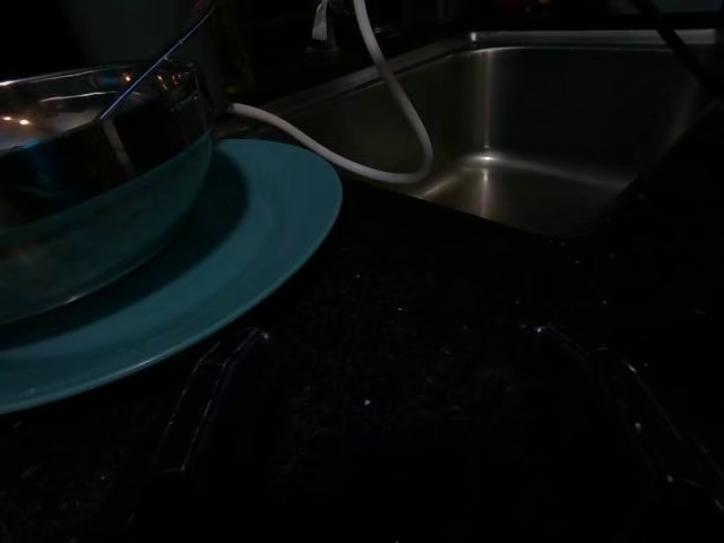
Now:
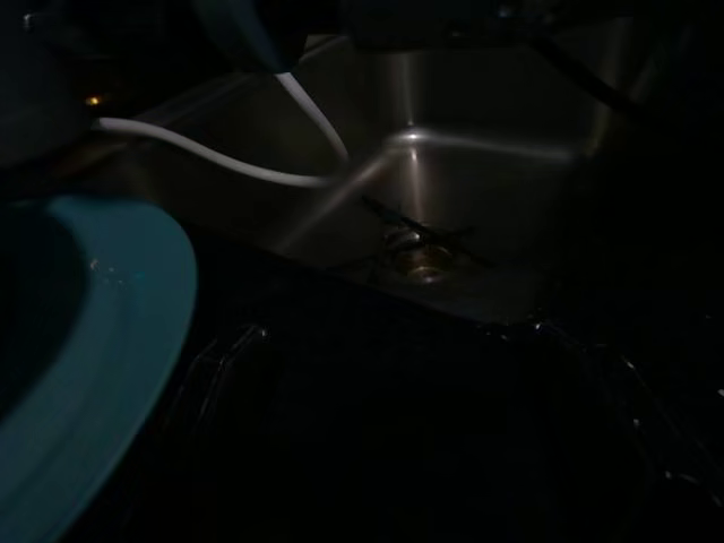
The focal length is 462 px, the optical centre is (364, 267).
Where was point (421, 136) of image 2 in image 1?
[494, 158]
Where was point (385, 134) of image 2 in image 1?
[460, 153]
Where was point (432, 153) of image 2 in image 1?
[503, 174]
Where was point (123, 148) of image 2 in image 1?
[248, 130]
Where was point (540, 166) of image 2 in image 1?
[604, 197]
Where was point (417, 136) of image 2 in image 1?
[491, 158]
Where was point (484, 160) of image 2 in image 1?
[551, 185]
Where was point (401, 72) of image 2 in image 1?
[482, 100]
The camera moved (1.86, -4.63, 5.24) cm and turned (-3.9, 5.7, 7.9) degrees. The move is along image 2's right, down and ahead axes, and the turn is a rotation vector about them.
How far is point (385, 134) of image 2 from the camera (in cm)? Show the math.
Same point in image 1: (460, 153)
Lens distortion: small
Corrected for the turn = (460, 153) rotated by (3.9, -5.7, -7.9) degrees = (396, 112)
Parallax in y = 112 − 134 = -22 px
Pixels from centre = 112 − 267 = -155 px
Depth = (focal length × move down − pixels from centre × move ahead) ÷ parallax = (462 × (-4.63) − (-155) × 5.24) ÷ (-22) = (-2139.06 − (-812.2)) ÷ (-22) = -1326.86 ÷ (-22) = 60.3 cm
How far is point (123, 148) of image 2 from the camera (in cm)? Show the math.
Same point in image 1: (248, 130)
Lens distortion: small
Corrected for the turn = (248, 130) rotated by (3.9, -5.7, -7.9) degrees = (173, 112)
Parallax in x = 173 − 123 = 50 px
Pixels from centre = 173 − 364 = -191 px
Depth = (focal length × move right − pixels from centre × move ahead) ÷ parallax = (462 × 1.86 − (-191) × 5.24) ÷ 50 = (859.32 − (-1000.84)) ÷ 50 = 1860.16 ÷ 50 = 37.2 cm
